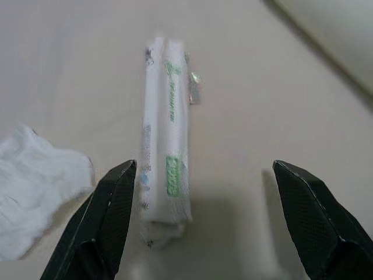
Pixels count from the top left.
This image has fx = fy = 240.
Query: How far from the camera would you say the spot at (271,225) is, in m? Return JSON.
Result: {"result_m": 0.117}
Query: How far from the camera would you say the spot at (60,203) is, in m? Return JSON.
Result: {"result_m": 0.129}
Query: depth from camera for the spot at (131,162)
I need it in m. Return JSON.
Result: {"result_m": 0.102}
Query: Camera-to-packet at pixel (166,186) range, in m? Return JSON.
Result: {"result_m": 0.120}
Query: Check if the spot at (298,251) is closer to camera than the tissue at pixel (35,192). Return JSON.
Result: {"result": true}
Query: distance camera the spot at (148,97)
I need it in m. Return JSON.
Result: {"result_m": 0.150}
